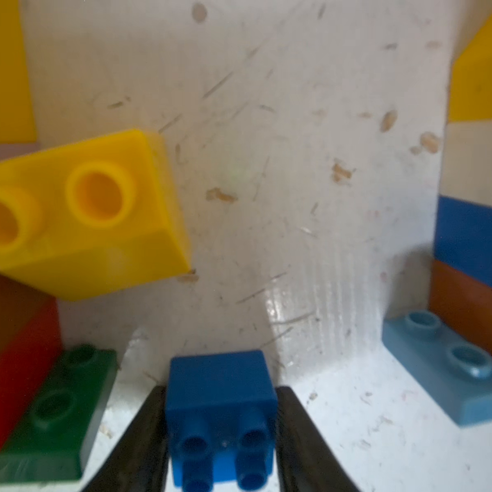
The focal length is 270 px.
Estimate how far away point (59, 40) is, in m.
0.06
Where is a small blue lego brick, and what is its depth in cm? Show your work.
Location: (220, 411)
Edge pixels: (168, 427), (275, 418)
Apparent span = sqrt((275 - 168)^2 + (427 - 418)^2) = 107 px
True span ≈ 2.8 cm
Distance from the camera = focal length * true span / apparent span = 270 * 2.8 / 107 = 7.1 cm
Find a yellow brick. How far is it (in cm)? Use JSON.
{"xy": [69, 214], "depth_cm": 4.6}
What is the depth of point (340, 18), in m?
0.06
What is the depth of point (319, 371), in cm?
9.9
